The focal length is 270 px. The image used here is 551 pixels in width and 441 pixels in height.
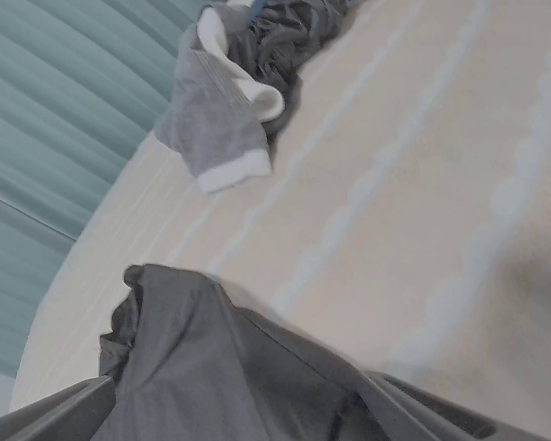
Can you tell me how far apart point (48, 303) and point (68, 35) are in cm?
131.5

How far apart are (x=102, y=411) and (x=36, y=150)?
5.333 feet

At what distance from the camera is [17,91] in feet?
2.96

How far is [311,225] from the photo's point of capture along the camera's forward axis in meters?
0.18

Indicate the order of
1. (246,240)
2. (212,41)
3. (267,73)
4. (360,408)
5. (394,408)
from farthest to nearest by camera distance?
(267,73), (212,41), (246,240), (360,408), (394,408)

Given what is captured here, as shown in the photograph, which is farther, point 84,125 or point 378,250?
point 84,125

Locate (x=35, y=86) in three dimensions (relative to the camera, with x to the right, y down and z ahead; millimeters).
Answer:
(-1170, -725, 947)

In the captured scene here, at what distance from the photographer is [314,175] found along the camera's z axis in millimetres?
204

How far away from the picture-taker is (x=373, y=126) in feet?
0.63

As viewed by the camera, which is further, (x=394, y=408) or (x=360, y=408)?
(x=360, y=408)

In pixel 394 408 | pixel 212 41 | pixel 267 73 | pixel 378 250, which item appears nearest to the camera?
pixel 394 408

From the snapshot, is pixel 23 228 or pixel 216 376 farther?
pixel 23 228

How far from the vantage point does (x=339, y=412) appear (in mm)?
96

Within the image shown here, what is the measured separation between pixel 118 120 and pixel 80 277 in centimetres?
100.2

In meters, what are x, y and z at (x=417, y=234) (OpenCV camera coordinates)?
(0.072, 0.006, 0.130)

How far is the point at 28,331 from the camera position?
136.3cm

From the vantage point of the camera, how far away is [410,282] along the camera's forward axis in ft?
0.39

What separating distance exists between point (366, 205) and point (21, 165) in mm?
1691

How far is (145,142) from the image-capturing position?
959 millimetres

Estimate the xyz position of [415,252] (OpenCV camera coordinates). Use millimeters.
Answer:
(69, 14, 126)

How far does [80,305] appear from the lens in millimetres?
454

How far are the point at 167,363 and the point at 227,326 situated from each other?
0.250 ft

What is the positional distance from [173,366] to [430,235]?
190 millimetres
